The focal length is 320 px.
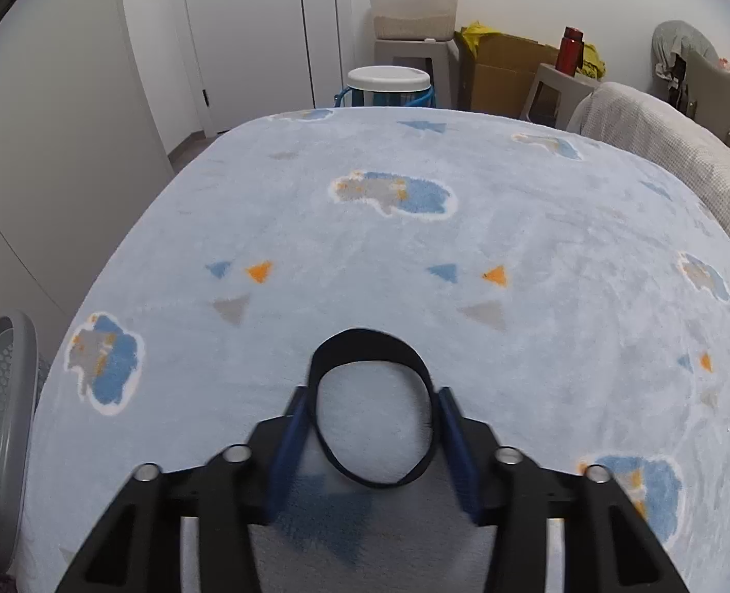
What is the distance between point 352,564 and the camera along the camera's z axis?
0.273 ft

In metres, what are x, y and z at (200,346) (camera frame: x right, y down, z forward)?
(-0.085, 0.025, 0.146)

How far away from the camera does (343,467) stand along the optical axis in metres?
0.106

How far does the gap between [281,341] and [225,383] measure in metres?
0.034

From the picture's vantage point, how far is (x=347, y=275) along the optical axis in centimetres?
16.9

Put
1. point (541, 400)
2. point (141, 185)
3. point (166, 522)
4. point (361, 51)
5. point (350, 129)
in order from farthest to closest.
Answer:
point (361, 51) → point (141, 185) → point (350, 129) → point (541, 400) → point (166, 522)

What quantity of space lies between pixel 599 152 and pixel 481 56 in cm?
96.5

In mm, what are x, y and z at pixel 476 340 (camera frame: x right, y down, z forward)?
(52, 20, 140)

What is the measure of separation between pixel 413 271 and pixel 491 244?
0.181 feet

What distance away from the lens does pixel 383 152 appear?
26.3cm

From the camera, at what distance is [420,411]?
0.398 ft

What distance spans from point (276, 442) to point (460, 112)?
40.5 centimetres

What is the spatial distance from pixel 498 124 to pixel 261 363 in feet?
1.188

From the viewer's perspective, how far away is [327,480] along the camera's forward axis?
10.5 cm

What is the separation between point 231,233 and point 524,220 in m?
0.202

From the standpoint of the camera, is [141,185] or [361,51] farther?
[361,51]

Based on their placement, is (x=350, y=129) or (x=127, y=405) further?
(x=350, y=129)

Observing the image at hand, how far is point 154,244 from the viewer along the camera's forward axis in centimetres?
20.6

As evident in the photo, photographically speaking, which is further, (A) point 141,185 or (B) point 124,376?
(A) point 141,185

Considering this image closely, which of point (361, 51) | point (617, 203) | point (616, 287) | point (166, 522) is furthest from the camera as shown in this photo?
point (361, 51)

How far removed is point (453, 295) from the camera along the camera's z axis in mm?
157

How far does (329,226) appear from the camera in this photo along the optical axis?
0.648 ft

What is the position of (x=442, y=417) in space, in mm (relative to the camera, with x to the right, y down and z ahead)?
(27, 42, 103)
